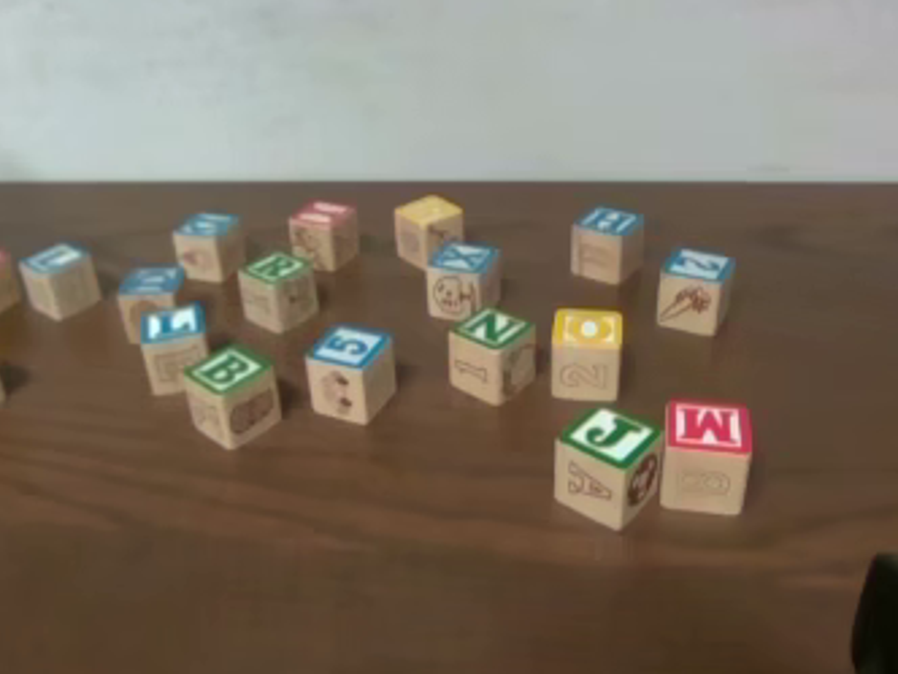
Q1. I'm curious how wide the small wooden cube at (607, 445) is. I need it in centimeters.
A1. 4.2 cm

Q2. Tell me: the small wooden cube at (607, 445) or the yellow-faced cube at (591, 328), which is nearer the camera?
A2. the small wooden cube

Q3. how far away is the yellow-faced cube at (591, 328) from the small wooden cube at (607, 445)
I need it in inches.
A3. 3.2 in

